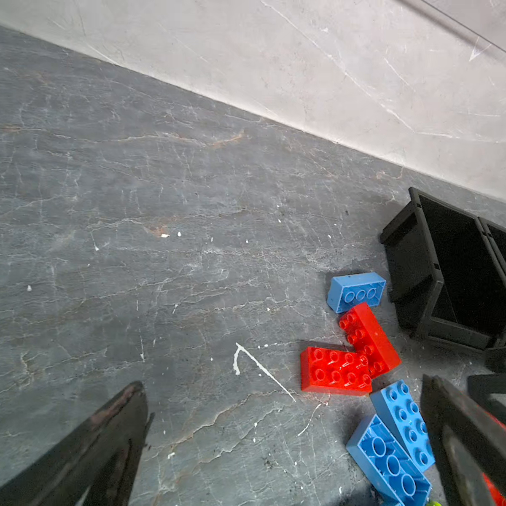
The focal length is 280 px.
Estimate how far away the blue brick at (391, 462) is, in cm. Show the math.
True size ≈ 3.7 cm
Edges: (369, 480), (405, 453)
Size in the image = sqrt((405 - 369)^2 + (480 - 453)^2) = 45 px
Distance from the camera = focal length * true size / size in the image = 280 * 3.7 / 45 = 23.0 cm
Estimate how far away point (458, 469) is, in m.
0.081
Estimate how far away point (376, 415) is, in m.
0.245
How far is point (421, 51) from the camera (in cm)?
46.9
